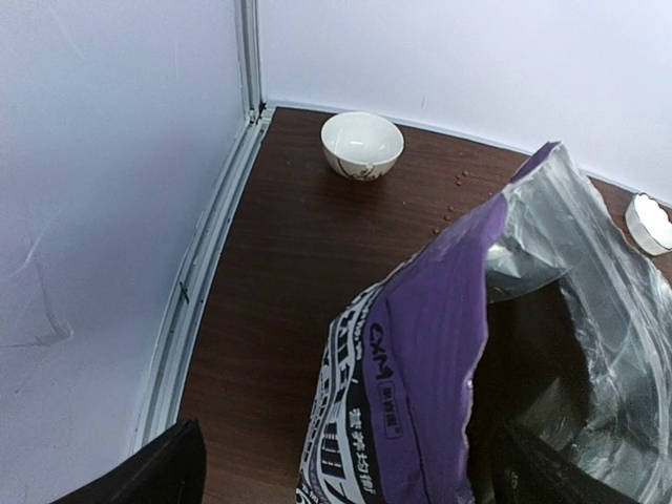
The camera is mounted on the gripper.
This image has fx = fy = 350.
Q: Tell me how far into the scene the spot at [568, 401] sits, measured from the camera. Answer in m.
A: It's 0.157 metres away.
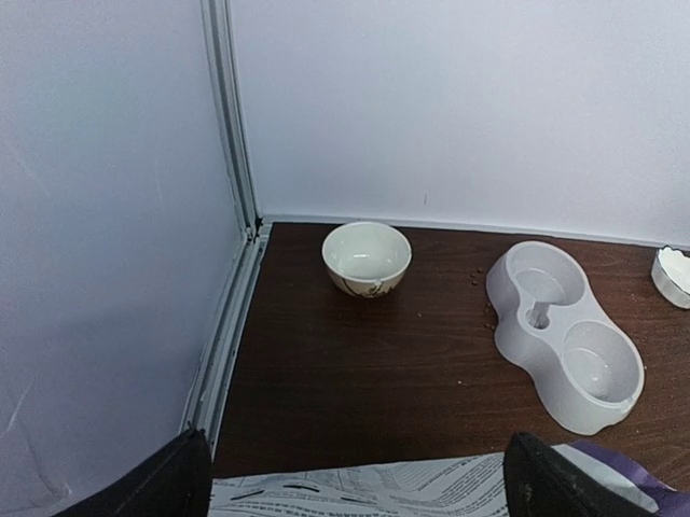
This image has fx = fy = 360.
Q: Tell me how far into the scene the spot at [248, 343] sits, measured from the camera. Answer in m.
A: It's 0.445 metres away.
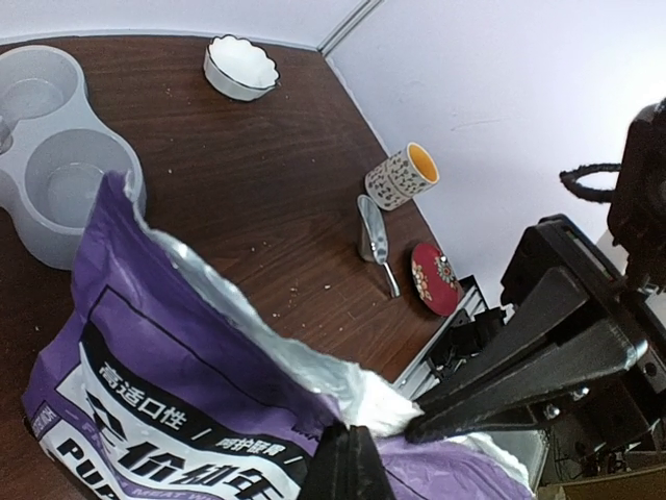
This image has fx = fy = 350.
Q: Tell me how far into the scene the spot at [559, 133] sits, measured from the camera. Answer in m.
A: It's 0.591 metres away.
